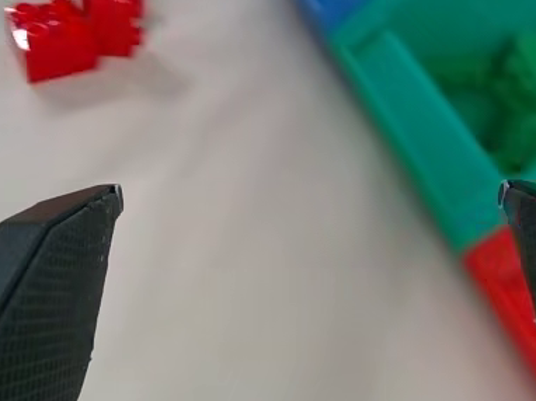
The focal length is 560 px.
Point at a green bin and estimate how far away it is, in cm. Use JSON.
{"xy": [503, 59], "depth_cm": 28.9}
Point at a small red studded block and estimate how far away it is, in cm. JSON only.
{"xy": [51, 37], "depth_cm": 23.1}
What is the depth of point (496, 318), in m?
0.212
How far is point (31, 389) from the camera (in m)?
0.065
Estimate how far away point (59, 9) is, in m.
0.241
